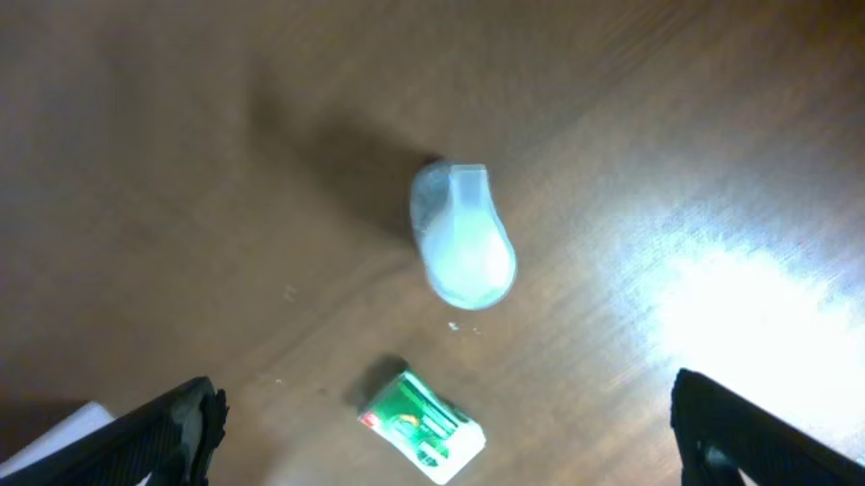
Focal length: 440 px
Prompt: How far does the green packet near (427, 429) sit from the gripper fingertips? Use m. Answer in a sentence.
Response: The straight-line distance between the gripper tips and the green packet near (427, 429) is 0.266 metres.

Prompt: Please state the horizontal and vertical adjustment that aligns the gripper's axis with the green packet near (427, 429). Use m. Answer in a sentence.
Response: It's 0.002 metres to the left and 0.201 metres down in the gripper's frame.

